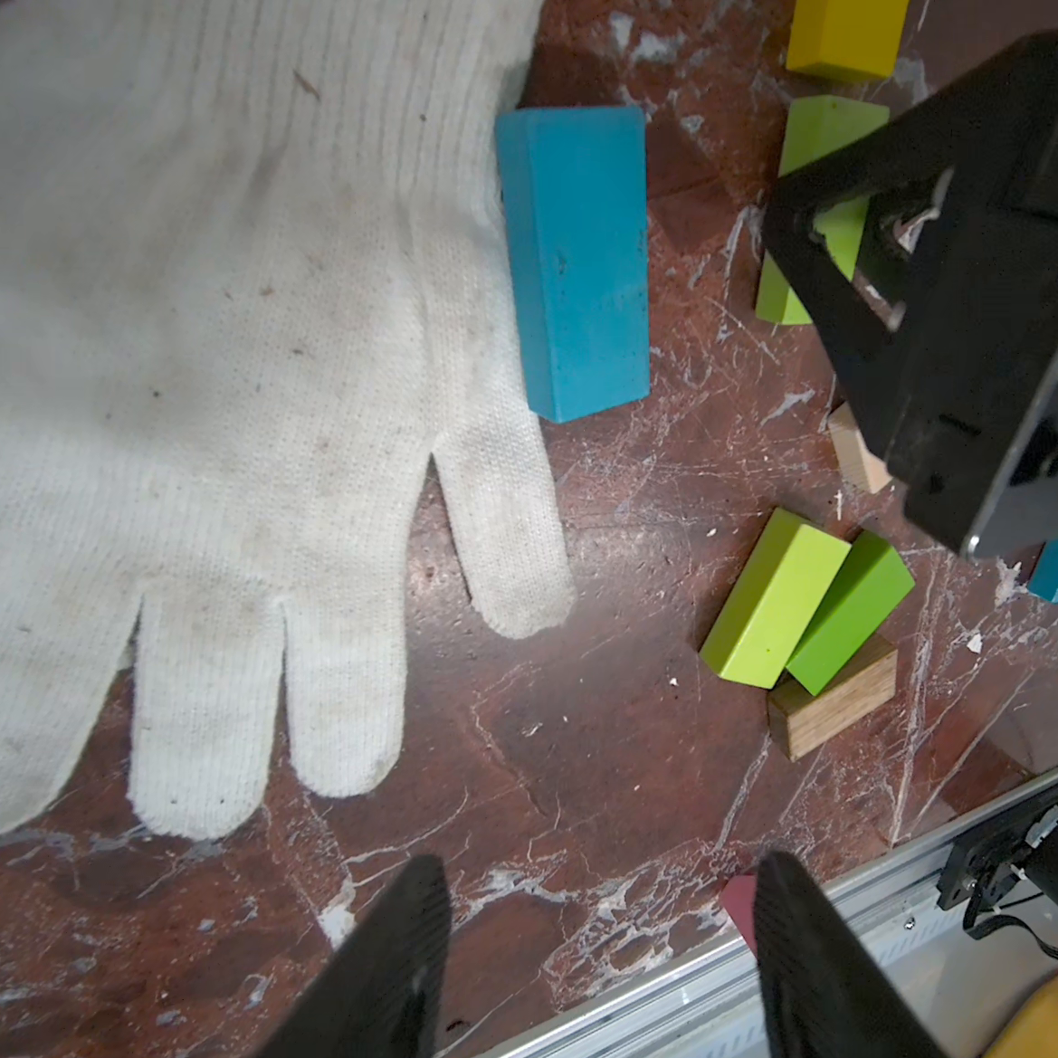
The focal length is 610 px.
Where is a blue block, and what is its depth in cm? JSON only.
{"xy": [572, 156], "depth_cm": 12.6}
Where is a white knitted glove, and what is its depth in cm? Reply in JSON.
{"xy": [192, 333], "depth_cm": 11.8}
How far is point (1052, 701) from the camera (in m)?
0.403
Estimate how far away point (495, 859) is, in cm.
23.0
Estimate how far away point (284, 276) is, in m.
0.121
